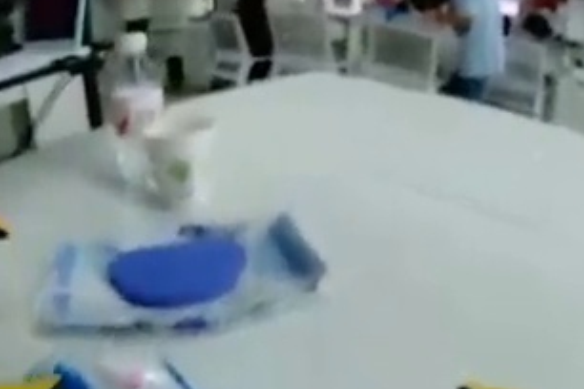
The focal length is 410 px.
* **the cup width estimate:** 0.06 metres
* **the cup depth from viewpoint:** 0.38 metres
